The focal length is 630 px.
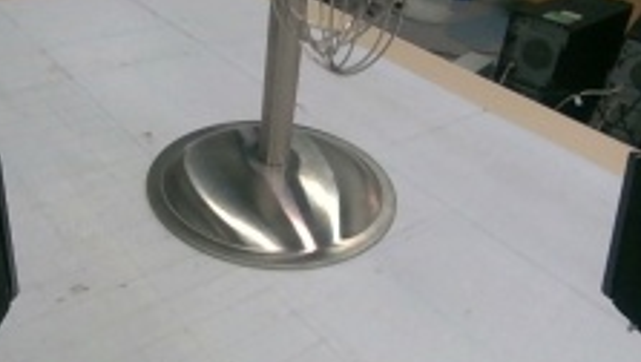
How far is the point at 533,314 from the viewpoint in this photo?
313mm

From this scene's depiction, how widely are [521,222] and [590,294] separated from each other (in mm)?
59

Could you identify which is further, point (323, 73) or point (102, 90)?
point (323, 73)

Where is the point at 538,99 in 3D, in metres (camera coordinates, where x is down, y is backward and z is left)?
(-0.217, -1.709, -0.563)

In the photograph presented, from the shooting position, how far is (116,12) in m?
0.58

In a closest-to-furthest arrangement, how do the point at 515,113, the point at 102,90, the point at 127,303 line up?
the point at 127,303, the point at 102,90, the point at 515,113

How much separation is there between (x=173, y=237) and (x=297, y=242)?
6.5 centimetres

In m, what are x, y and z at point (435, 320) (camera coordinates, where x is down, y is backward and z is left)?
(0.064, -0.300, -0.052)

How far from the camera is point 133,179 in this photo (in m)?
0.36

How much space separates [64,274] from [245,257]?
0.09 m

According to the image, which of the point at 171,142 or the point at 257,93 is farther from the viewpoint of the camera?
the point at 257,93

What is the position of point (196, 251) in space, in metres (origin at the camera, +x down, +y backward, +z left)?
(0.036, -0.317, 0.064)

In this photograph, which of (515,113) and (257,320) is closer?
(257,320)

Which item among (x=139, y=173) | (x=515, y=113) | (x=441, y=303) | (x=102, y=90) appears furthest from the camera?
(x=515, y=113)

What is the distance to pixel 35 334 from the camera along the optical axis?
0.847 feet

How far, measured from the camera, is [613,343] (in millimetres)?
304

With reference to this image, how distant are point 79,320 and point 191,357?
54 mm

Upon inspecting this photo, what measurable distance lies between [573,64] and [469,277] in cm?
152.9

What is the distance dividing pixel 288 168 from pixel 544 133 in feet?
0.70

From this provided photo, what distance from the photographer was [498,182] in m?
0.41

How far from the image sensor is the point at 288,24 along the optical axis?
1.026 feet

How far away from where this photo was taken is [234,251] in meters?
0.32

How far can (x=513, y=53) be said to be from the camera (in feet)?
5.67
